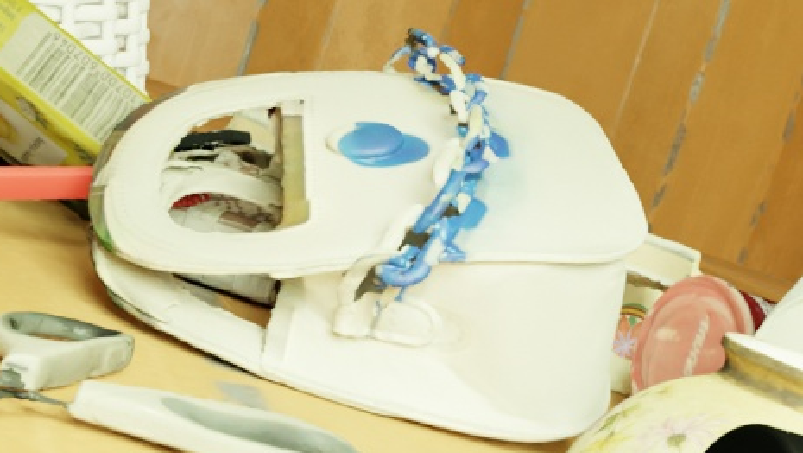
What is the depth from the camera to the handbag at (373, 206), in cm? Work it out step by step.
Edges: (91, 234), (648, 234)
Physical size across the view ≈ 20.8 cm
Size in the image = 648 - 91 = 557 px
Focal length ≈ 1580 px
Distance from the camera = focal length * physical size / size in the image = 1580 * 20.8 / 557 = 59.0 cm
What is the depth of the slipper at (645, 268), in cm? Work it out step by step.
Edges: (232, 127), (702, 271)
Physical size across the view ≈ 23.8 cm
Size in the image = sqrt((702 - 232)^2 + (271 - 127)^2) = 492 px
Distance from the camera = focal length * physical size / size in the image = 1580 * 23.8 / 492 = 76.4 cm
